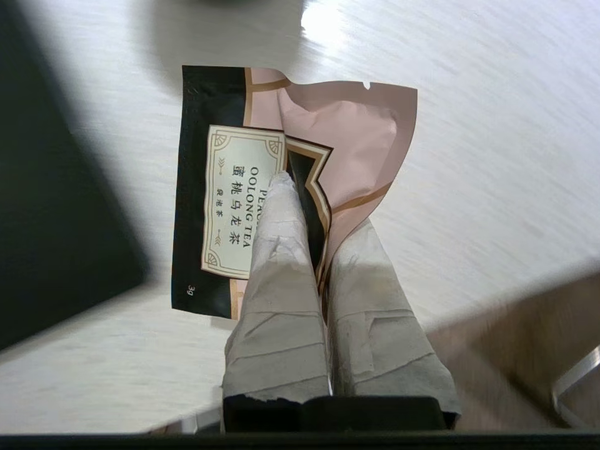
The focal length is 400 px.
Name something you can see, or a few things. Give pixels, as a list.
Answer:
- tea sachet [254,187]

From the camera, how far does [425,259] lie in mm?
222

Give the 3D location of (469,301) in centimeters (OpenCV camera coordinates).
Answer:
(9.1, 4.1, 22.3)

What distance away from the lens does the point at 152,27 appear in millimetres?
207

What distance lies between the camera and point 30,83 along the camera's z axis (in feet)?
0.640

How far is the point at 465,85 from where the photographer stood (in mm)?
209

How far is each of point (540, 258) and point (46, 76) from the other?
277mm

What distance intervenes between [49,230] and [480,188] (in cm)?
22.9

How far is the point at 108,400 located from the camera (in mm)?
212

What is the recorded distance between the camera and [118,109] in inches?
8.40

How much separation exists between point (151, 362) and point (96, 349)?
3.0 centimetres

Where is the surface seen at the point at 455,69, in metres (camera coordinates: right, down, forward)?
(0.078, -0.079, 0.207)

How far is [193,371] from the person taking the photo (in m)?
0.212

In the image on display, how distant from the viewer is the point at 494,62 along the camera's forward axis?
8.22 inches

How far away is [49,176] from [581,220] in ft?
0.912
